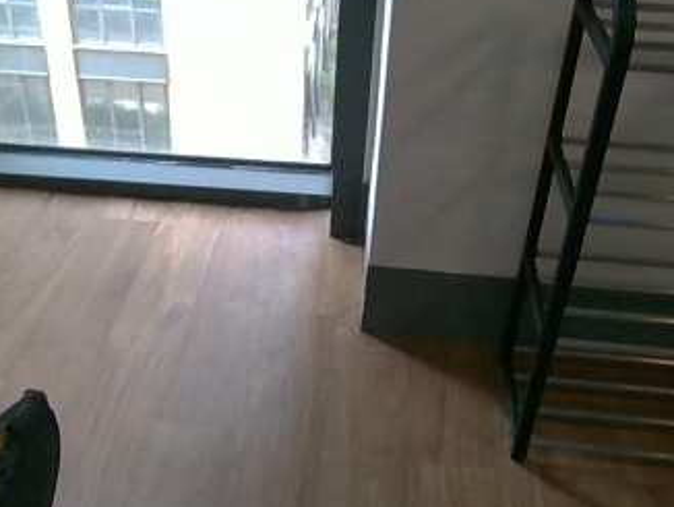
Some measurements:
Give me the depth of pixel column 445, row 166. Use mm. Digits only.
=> 833
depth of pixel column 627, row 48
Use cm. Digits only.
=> 54.8
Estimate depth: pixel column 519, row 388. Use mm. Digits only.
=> 885
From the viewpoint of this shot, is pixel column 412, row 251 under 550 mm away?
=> No.
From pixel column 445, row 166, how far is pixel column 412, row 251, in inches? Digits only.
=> 4.1
